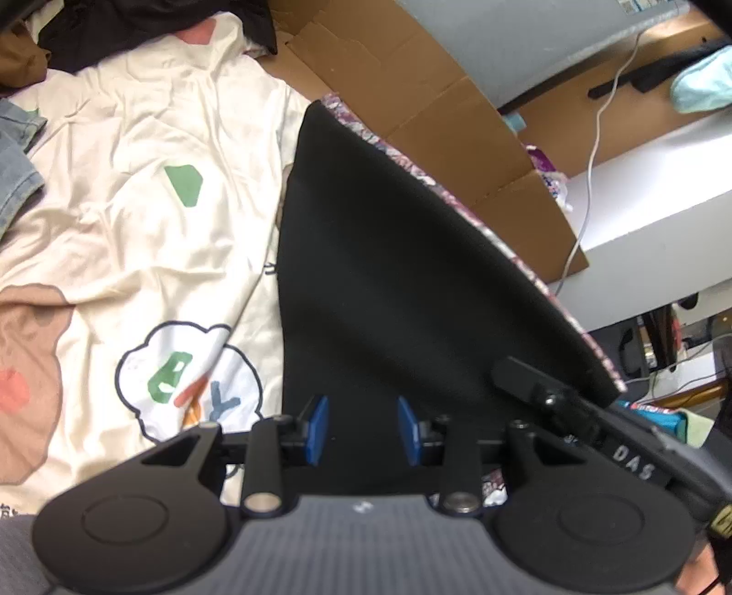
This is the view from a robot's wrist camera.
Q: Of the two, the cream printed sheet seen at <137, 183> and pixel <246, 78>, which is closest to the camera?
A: The cream printed sheet seen at <137, 183>
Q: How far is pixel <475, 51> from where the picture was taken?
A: 0.442 metres
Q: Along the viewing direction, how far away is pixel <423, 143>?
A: 0.573 metres
